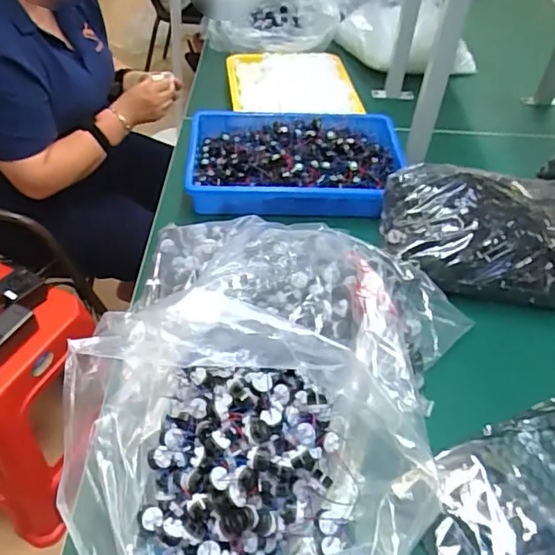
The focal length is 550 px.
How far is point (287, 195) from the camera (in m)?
0.93
